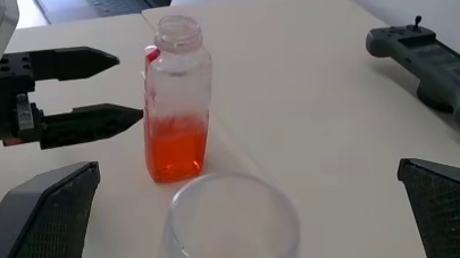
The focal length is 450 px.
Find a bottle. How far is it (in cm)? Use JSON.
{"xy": [180, 61], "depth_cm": 36.1}
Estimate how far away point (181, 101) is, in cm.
38.4
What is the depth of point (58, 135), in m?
0.334
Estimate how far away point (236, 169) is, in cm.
45.7
